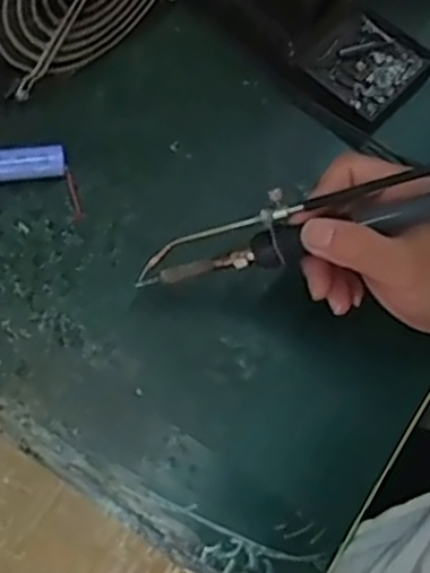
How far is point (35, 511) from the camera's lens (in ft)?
1.290

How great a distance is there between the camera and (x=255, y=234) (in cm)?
40.6

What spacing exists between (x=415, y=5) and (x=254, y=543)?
0.364m

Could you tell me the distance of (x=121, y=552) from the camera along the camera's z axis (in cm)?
39.0

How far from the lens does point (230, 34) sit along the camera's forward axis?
49.1 centimetres

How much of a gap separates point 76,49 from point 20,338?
0.579 feet

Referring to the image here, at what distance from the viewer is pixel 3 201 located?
0.460 m

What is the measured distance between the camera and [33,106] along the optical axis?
1.537ft

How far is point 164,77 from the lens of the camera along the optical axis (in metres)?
0.491

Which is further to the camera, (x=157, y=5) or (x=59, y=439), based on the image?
(x=157, y=5)

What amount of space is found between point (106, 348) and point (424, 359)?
17.5 cm

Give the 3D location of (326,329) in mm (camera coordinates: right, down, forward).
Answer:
(63, 24, 443)

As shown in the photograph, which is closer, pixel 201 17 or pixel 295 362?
pixel 295 362

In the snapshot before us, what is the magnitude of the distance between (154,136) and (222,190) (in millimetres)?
54

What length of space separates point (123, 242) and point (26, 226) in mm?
57

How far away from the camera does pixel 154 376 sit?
0.432 meters

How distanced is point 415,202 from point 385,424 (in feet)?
0.396

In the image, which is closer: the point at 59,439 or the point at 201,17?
the point at 59,439

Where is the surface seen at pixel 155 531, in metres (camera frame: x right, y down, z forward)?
(-0.030, 0.124, 0.398)

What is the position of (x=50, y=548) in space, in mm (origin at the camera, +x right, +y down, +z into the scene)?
(-81, 129, 387)

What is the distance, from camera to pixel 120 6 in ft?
1.528
